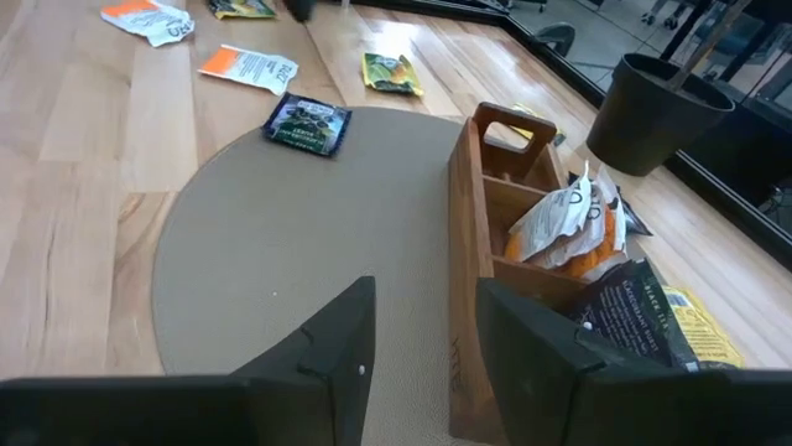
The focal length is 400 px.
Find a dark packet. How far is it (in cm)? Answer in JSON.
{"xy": [306, 124], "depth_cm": 34.5}
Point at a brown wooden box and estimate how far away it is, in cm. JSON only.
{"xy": [483, 183], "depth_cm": 27.4}
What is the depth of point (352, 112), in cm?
39.2
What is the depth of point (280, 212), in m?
0.276
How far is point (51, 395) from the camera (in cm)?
3.4
